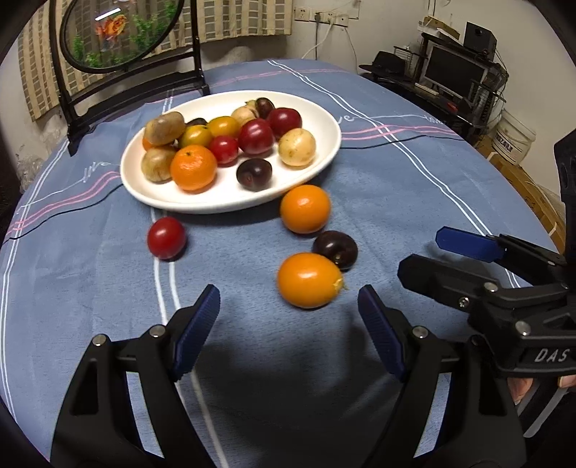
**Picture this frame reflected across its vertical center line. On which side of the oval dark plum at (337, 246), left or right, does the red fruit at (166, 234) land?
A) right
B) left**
A) right

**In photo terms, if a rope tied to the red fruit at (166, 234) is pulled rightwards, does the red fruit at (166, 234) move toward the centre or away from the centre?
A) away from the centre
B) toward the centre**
B) toward the centre

